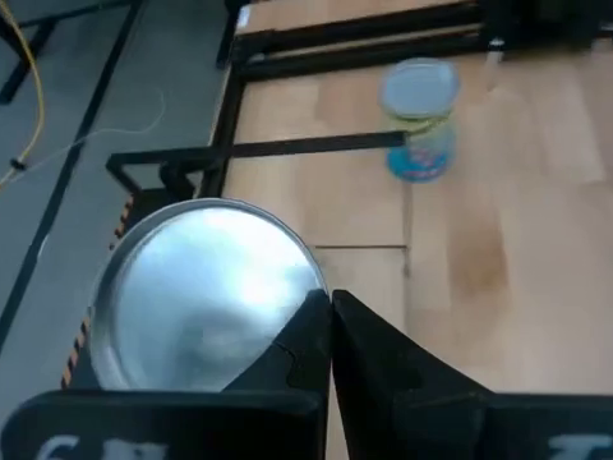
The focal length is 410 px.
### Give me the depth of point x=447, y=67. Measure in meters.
0.365 m

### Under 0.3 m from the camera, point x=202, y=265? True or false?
True

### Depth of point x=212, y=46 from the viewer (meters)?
2.134 m

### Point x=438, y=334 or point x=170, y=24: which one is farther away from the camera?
Point x=170, y=24

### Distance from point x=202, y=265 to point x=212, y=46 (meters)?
2.274 m

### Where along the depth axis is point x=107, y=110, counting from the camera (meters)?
2.052 m

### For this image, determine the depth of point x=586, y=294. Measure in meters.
0.343 m

